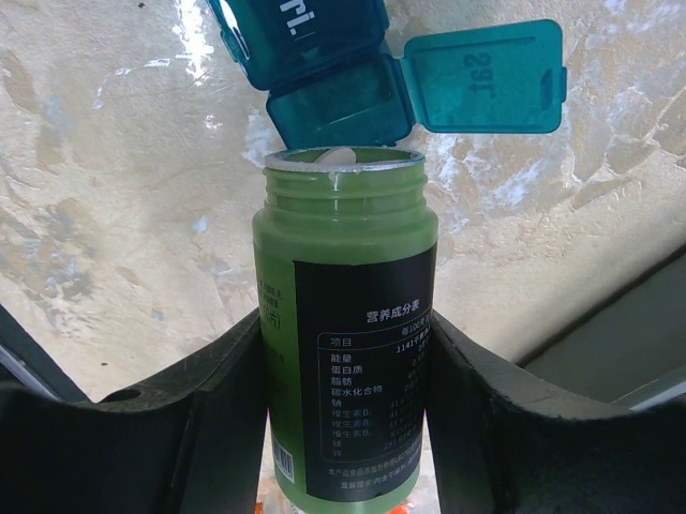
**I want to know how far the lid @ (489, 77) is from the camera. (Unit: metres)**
0.103 metres

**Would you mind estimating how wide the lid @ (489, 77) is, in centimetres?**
2.7 centimetres

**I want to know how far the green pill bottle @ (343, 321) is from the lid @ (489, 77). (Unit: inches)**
2.7 inches

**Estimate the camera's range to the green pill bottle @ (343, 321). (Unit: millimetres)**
98 millimetres

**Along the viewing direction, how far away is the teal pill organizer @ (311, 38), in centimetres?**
10.5 centimetres

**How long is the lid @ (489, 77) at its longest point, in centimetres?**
4.0 centimetres

